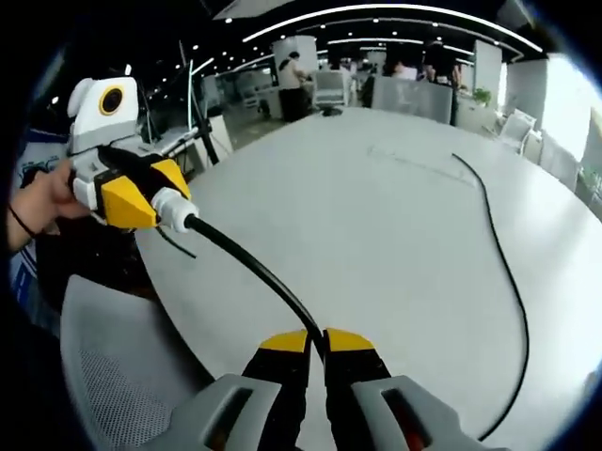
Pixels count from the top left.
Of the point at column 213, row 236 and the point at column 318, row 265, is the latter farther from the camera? yes
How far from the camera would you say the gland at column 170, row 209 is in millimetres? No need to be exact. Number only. 92
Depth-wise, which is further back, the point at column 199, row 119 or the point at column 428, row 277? point at column 199, row 119
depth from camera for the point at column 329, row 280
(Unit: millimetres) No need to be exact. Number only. 251
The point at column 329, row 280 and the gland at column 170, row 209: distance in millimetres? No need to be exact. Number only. 204
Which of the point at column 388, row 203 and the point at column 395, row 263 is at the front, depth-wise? point at column 395, row 263
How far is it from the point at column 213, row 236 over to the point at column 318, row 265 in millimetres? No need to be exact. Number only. 191
